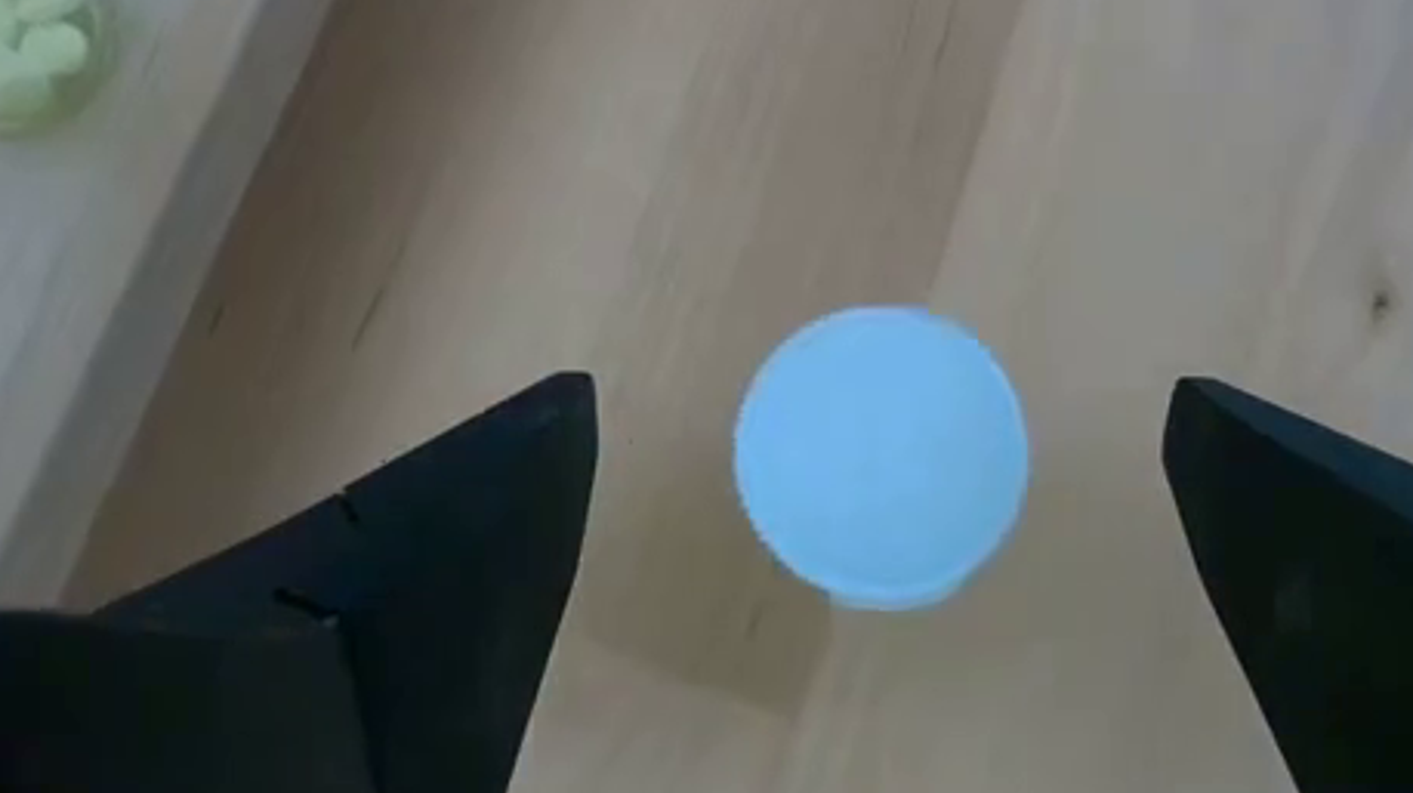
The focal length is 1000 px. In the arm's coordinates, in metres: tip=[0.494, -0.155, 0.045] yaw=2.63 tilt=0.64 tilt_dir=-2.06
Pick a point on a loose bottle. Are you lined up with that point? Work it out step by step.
Loose bottle: pixel (880, 458)
Going straight down, the gripper lands at: (882, 435)
Error right in the picture ≈ -0.001 m
Error up in the picture ≈ -0.004 m
Picture right, in the arm's axes = (cos(yaw), sin(yaw)) = (cos(2.63), sin(2.63)) = (-0.872, 0.490)
Picture up, in the arm's axes = (-sin(yaw), cos(yaw)) = (-0.490, -0.872)
Move = error right · picture right + error up · picture up = -0.001 · (-0.872, 0.490) + (-0.004) · (-0.490, -0.872) = (0.003, 0.003) m
Target = tip + move = (0.494, -0.155) + (0.003, 0.003) = (0.497, -0.152) m
Distance to move = √(0.003² + 0.003²) = 0.004 m
Lined up (within 0.02 m)? 0.004 < 0.02, so yes
